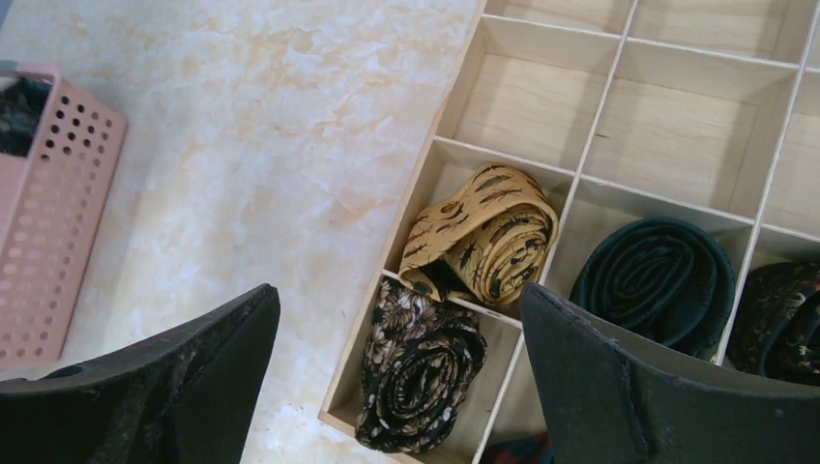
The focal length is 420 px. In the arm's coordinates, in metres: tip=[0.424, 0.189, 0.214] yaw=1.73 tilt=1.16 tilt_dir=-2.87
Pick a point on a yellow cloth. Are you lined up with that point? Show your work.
Yellow cloth: at (483, 236)
Where the gripper would land if lowered straight down: (453, 322)
Offset right in the picture ≈ 0.023 m
Offset up in the picture ≈ 0.055 m
Picture right, in the arm's axes = (cos(yaw), sin(yaw)) = (cos(1.73), sin(1.73)) = (-0.159, 0.987)
Picture up, in the arm's axes = (-sin(yaw), cos(yaw)) = (-0.987, -0.159)
Move = offset right × picture right + offset up × picture up = 0.023 × (-0.159, 0.987) + 0.055 × (-0.987, -0.159) = (-0.058, 0.014) m
Target = tip + move = (0.424, 0.189) + (-0.058, 0.014) = (0.366, 0.203) m
Distance to move = √((-0.058)² + 0.014²) = 0.060 m
Lined up (within 0.02 m)? 0.060 ≥ 0.02, so no
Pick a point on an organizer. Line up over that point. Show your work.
Organizer: at (55, 183)
Where the gripper would land if lowered straight down: (453, 322)
Offset right in the picture ≈ -0.372 m
Offset up in the picture ≈ 0.132 m
Picture right, in the arm's axes = (cos(yaw), sin(yaw)) = (cos(1.73), sin(1.73)) = (-0.159, 0.987)
Picture up, in the arm's axes = (-sin(yaw), cos(yaw)) = (-0.987, -0.159)
Move = offset right × picture right + offset up × picture up = -0.372 × (-0.159, 0.987) + 0.132 × (-0.987, -0.159) = (-0.071, -0.388) m
Target = tip + move = (0.424, 0.189) + (-0.071, -0.388) = (0.353, -0.199) m
Distance to move = √((-0.071)² + (-0.388)²) = 0.394 m
Lined up to begin with (within 0.02 m)? 0.394 ≥ 0.02, so no
